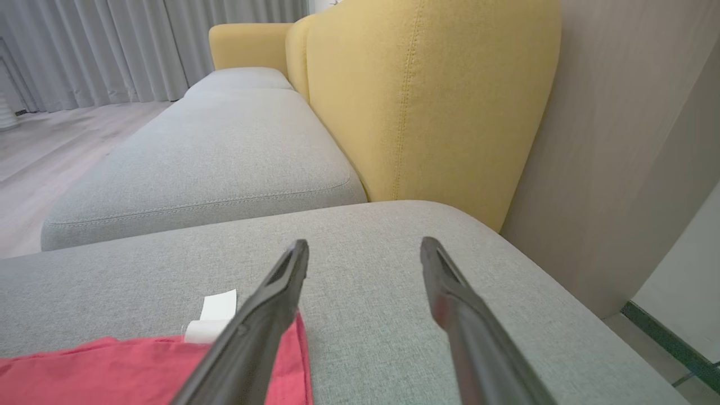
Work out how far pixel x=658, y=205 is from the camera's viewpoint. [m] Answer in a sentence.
Relative to the camera, pixel x=658, y=205 sits at a depth of 0.429 metres.

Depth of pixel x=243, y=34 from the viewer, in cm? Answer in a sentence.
The depth of pixel x=243, y=34 is 210.4 centimetres.

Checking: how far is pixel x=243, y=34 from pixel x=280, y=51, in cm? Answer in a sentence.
The actual distance between pixel x=243, y=34 and pixel x=280, y=51 is close to 29.2 centimetres.

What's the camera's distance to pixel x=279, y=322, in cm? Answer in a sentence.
In this image, the depth of pixel x=279, y=322 is roughly 7.7 centimetres.

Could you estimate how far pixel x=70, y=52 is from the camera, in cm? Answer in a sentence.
The camera sees pixel x=70, y=52 at a depth of 245.7 centimetres.

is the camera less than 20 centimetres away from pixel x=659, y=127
nope

